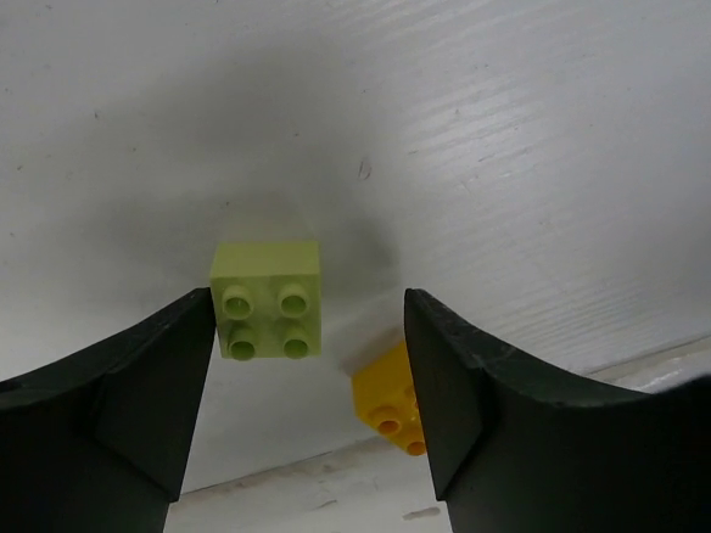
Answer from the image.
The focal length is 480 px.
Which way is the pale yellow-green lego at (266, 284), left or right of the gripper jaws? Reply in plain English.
To reach the pale yellow-green lego at (266, 284), the hand has to go left.
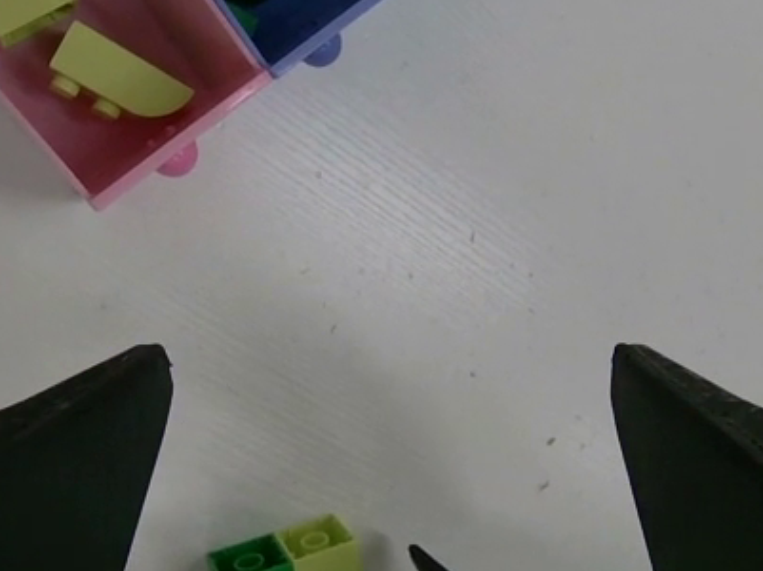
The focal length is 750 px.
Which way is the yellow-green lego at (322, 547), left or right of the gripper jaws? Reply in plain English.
To reach the yellow-green lego at (322, 547), the hand has to go left.
